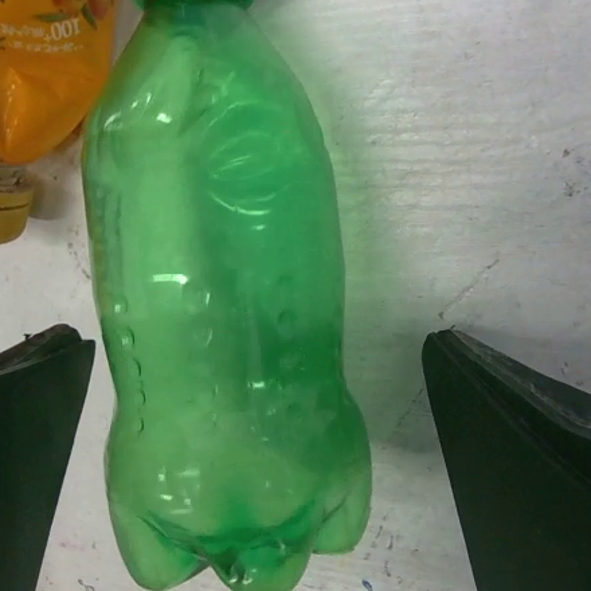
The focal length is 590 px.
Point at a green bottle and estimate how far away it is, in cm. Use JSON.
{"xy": [237, 450], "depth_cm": 11.9}
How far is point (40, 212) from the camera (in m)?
0.204
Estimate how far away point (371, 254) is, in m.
0.161
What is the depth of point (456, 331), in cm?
14.2
